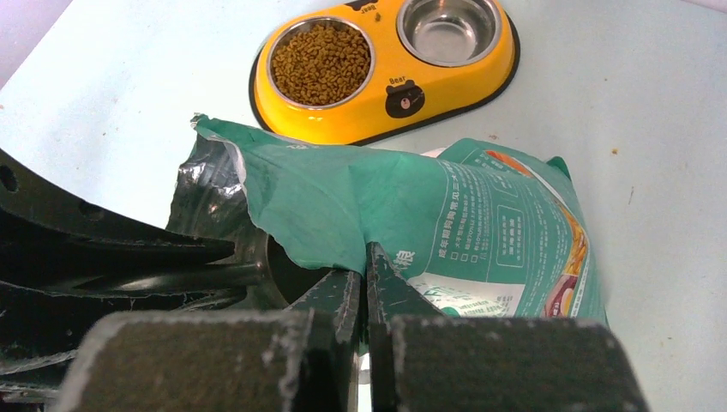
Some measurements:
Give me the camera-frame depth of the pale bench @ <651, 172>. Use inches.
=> 17.8 inches or so.
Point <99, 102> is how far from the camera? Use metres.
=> It's 0.523 metres away.
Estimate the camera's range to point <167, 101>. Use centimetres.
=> The depth is 51.7 centimetres.
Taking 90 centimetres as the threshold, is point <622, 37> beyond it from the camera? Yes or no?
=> no
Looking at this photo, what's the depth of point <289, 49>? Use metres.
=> The camera is 0.484 metres from point <289, 49>.
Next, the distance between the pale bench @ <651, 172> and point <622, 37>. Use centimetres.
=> Around 19.9 centimetres.
